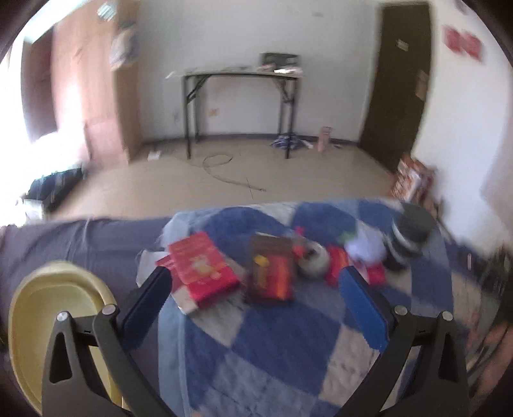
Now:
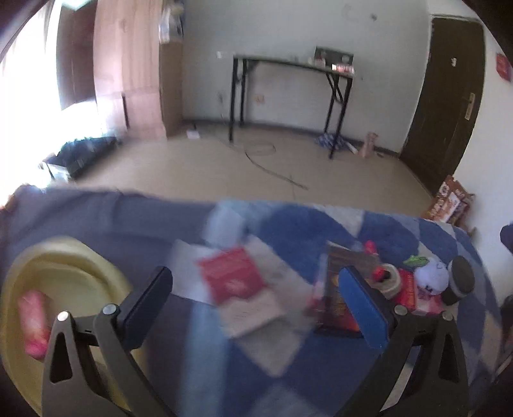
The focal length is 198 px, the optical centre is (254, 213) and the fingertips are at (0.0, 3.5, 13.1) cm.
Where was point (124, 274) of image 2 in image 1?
[106, 283]
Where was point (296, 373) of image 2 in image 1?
[244, 342]
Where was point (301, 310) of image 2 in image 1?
[241, 289]
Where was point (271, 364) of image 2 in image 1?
[222, 336]
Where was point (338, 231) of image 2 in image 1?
[270, 223]
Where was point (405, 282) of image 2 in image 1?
[336, 258]
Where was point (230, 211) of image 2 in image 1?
[179, 221]
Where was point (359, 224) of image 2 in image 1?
[291, 214]
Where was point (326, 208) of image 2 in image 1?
[261, 206]
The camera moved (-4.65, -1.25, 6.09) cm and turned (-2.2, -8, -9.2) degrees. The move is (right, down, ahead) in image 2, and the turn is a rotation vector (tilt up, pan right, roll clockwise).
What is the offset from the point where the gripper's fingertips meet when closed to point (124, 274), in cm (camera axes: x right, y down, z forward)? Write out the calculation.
Same point in image 1: (106, 283)
Lens distortion: large, but it has little effect on this depth
Corrected for the turn = (106, 283) rotated by (2.2, 8, 9.2) degrees = (139, 249)
Shift in y = 249 − 274 = -25 px
Pixels from centre = 249 − 213 = 36 px
Depth = (focal length × move down − pixels from centre × move ahead) ÷ shift = (198 × (-1.25) − 36 × 6.09) ÷ (-25) = (-247.5 − 219.24) ÷ (-25) = -466.74 ÷ (-25) = 18.7 cm
Right of the camera ≈ -15.3 cm
Down from the camera ≈ 7.2 cm
From the fingertips = (right, down, depth) − fingertips = (-15.3, 7.2, 18.7) − (0.0, 3.5, 13.1) = (-15.3, 3.7, 5.6) cm
Between the fingers? no
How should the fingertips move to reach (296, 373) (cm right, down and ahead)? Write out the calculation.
Same point in image 1: (244, 342)
Lens distortion: too large to triangulate
Depth by eye ≈ 13.8 cm
Right of the camera ≈ 4.0 cm
Down from the camera ≈ 15.2 cm
From the fingertips = (right, down, depth) − fingertips = (4.0, 15.2, 13.8) − (0.0, 3.5, 13.1) = (4.0, 11.7, 0.7) cm
Between the fingers? no
